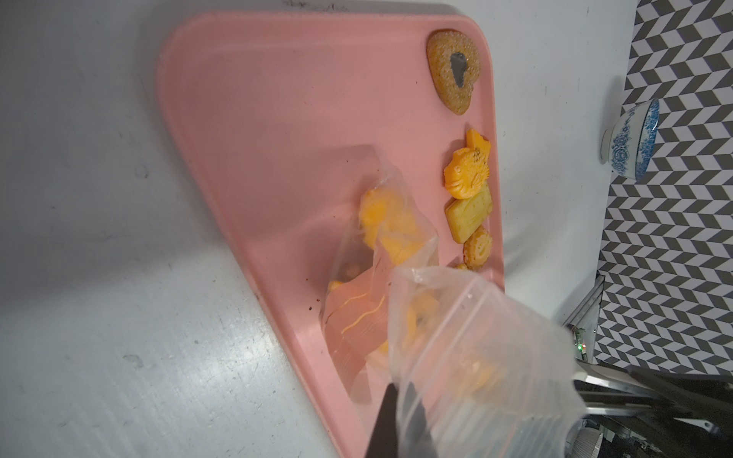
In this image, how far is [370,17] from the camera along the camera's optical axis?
16.8 centimetres

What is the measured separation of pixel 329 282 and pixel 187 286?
8.4 centimetres

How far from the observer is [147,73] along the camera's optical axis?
124mm

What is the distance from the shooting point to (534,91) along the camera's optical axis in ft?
1.017

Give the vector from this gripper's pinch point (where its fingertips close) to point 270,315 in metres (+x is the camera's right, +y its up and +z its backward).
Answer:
(-0.077, 0.004, -0.077)

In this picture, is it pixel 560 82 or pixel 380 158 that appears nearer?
pixel 380 158

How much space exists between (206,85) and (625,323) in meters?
1.010

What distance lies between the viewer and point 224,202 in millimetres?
149

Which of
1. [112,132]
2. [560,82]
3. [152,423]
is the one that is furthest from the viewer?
[560,82]

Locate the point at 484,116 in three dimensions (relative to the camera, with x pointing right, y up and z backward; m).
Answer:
(0.096, 0.114, -0.248)

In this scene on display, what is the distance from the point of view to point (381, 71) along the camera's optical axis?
182 mm

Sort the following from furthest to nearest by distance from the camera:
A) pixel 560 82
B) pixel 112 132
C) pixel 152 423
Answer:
1. pixel 560 82
2. pixel 152 423
3. pixel 112 132

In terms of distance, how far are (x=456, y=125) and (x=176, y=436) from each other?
0.996 feet

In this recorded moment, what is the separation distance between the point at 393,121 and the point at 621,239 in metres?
0.747

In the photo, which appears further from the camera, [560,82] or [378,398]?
[560,82]

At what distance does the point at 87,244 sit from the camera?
0.423ft

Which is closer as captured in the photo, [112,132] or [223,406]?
[112,132]

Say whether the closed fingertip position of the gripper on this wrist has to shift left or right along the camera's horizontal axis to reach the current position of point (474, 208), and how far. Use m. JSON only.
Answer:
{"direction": "right", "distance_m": 0.090}

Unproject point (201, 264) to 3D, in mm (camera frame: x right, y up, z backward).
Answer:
(-109, -12, -151)

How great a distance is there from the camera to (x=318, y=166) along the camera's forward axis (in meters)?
0.171

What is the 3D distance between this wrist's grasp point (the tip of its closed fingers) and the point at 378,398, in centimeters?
8.7

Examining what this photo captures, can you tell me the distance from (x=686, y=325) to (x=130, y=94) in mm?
1023

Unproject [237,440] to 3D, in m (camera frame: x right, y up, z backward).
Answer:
(-0.107, -0.134, -0.184)

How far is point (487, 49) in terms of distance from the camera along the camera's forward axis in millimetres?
221

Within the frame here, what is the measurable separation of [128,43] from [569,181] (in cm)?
54.2

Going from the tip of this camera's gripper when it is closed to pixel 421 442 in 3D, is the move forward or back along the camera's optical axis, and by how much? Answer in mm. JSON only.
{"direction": "back", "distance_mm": 29}

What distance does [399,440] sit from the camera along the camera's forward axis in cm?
6.6
